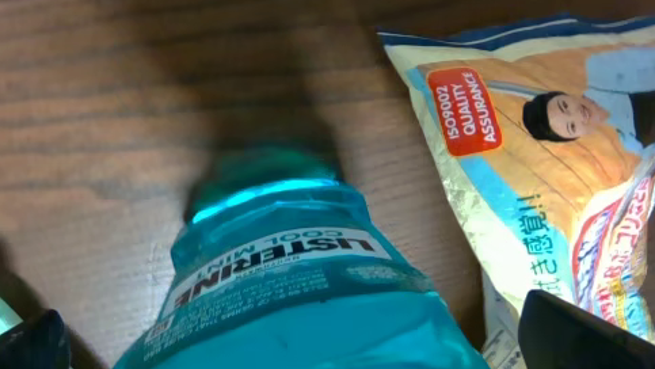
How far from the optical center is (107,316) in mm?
185

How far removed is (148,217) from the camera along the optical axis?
0.595 feet

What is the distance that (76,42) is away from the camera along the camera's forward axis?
0.164 m

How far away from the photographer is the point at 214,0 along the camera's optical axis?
0.172m

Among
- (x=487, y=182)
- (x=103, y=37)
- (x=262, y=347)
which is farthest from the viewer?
(x=103, y=37)

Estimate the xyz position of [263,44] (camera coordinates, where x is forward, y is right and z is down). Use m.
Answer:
(0.178, -0.026, -0.058)

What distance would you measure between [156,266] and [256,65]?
9.6 cm

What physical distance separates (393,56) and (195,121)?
8.4cm

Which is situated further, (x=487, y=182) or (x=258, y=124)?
(x=258, y=124)

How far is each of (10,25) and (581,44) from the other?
21.0cm

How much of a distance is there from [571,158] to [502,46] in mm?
44

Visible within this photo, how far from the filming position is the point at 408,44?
14.9 cm

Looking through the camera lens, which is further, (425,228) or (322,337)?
(425,228)

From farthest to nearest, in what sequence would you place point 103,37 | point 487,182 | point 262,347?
point 103,37 > point 487,182 > point 262,347

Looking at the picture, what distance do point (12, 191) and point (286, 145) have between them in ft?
0.378

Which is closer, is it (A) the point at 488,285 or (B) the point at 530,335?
(B) the point at 530,335

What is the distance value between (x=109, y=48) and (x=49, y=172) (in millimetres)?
57

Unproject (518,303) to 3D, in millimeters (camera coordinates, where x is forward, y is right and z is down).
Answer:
(143, 59, 37)

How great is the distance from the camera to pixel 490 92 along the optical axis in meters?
0.141

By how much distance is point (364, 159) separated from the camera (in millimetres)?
195

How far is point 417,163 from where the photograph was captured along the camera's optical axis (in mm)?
199

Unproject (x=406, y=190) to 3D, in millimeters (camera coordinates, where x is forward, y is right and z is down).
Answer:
(201, 34, 3)

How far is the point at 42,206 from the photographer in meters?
0.172
